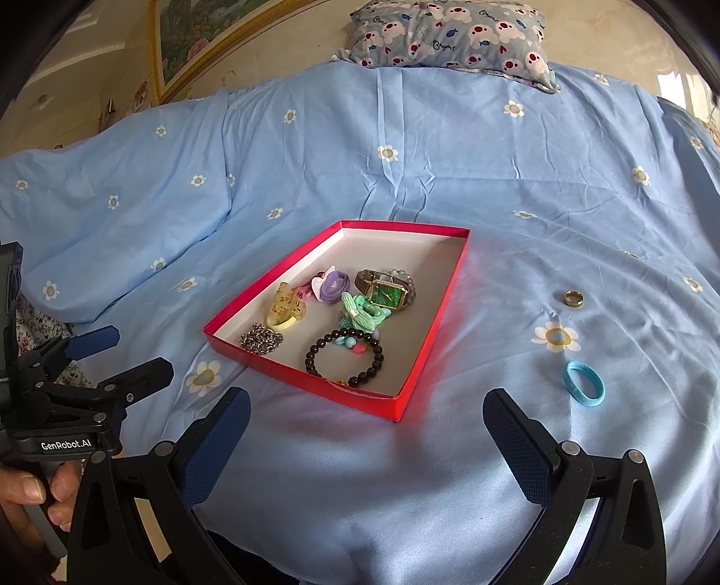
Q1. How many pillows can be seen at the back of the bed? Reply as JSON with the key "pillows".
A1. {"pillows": 1}

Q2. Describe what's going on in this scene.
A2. A shallow red box with a pale inside sits on a light blue sheet printed with daisies, holding a jumble of jewellery and small accessories. A ring and a blue band lie on the sheet to the right of the box. Dark gripper jaws reach in from the bottom, and a hand holds another gripper at the left.

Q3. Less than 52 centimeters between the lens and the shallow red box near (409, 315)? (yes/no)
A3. Yes

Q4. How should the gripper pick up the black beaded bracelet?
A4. Pinch it gently by one section of beads and lift slowly, so it doesn't snag on the items beside it.

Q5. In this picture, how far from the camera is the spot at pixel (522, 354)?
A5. It's 19.1 centimeters away.

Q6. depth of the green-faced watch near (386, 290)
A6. Depth: 26.3 centimeters.

